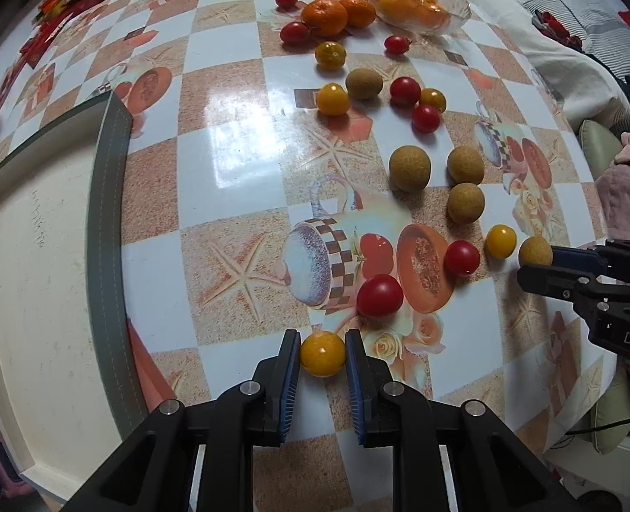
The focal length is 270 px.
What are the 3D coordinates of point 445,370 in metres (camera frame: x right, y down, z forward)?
(0.081, 0.070, 0.141)

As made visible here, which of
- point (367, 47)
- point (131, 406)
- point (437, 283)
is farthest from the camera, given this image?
point (367, 47)

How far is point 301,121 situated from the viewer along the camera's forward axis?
0.515 ft

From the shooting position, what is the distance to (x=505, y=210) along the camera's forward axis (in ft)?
0.538

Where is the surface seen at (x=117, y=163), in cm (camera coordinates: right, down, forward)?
(-12.8, -6.1, 13.0)

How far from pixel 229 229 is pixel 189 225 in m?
0.024

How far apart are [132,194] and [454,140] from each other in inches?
8.97

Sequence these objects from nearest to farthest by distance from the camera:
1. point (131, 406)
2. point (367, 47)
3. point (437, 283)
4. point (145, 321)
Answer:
point (131, 406) → point (145, 321) → point (437, 283) → point (367, 47)

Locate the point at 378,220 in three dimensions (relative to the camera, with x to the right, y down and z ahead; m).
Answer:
(0.037, -0.021, 0.151)

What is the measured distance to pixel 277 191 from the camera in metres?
0.148

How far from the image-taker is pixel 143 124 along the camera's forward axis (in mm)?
147

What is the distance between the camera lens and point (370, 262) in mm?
147

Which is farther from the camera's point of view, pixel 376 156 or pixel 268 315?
pixel 376 156

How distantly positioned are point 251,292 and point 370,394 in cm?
8.6

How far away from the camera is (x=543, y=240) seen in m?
0.127

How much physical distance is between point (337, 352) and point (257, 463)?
93mm

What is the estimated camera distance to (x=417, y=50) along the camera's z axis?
18.5 cm

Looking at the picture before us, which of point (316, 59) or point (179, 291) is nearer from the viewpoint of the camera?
point (179, 291)

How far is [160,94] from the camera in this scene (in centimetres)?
15.2

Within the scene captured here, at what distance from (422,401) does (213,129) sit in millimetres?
180

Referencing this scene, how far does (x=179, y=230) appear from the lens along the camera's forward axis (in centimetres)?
13.9

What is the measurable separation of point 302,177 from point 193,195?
0.065 m

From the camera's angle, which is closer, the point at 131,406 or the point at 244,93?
the point at 131,406
